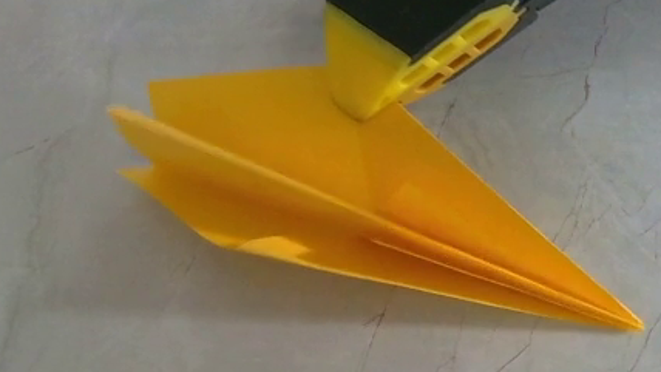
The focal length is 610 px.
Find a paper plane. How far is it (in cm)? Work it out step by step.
Pixel: (263, 165)
Edges: (362, 276), (402, 107)
Apparent span = sqrt((402 - 362)^2 + (276 - 107)^2) = 174 px
True span: about 6.3 cm
Depth = focal length * true span / apparent span = 610 * 6.3 / 174 = 22.1 cm
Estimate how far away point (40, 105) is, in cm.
30.3
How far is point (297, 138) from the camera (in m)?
0.23
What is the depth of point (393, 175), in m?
0.22
